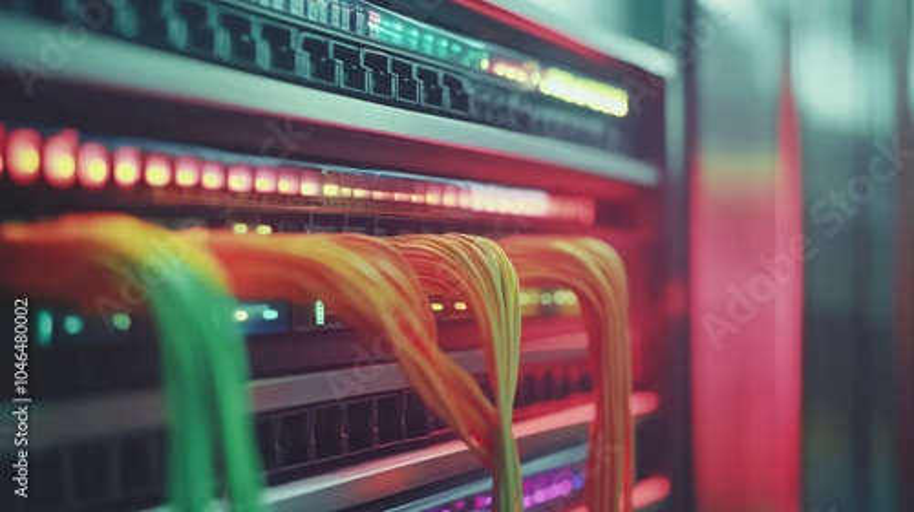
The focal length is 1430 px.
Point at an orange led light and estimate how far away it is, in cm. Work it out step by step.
Location: (61, 160)
Endpoints: (59, 187), (63, 132)
Apparent span = √((63 - 59)² + (187 - 132)²) = 55 px
Actual span ≈ 1.5 cm
Depth = focal length · actual span / apparent span = 1430 · 1.5 / 55 = 39.0 cm
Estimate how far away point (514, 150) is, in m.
0.552
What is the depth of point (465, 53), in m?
0.540
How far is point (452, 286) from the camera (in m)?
0.497
